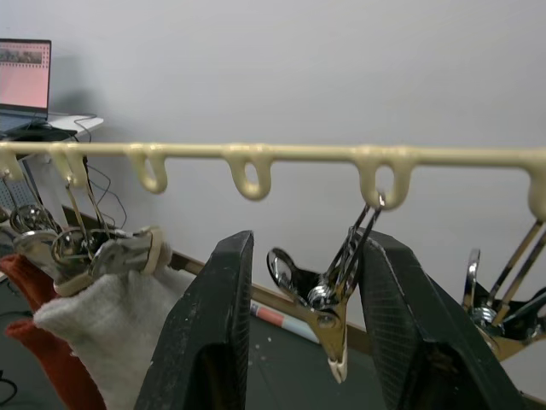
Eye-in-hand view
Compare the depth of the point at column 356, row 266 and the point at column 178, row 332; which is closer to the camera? point at column 178, row 332
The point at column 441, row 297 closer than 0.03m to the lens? No
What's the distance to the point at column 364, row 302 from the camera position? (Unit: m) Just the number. 0.092
